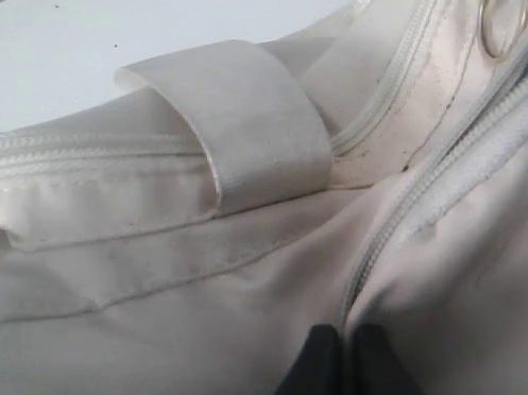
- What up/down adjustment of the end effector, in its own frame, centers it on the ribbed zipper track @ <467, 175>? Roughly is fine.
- Up 3 centimetres
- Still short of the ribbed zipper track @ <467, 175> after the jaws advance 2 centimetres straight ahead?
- Yes
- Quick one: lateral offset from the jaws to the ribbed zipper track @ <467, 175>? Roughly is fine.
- Right 3 centimetres
